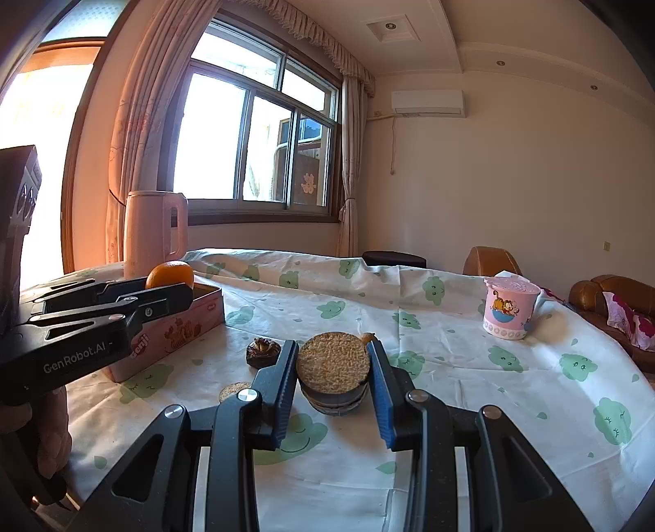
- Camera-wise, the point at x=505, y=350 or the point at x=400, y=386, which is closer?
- The point at x=400, y=386
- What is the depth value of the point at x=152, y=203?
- 18 inches
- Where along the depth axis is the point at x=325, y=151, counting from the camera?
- 90 inches
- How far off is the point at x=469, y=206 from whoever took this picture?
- 83 inches
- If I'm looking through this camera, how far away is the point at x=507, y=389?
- 8 inches
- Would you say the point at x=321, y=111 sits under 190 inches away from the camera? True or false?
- True
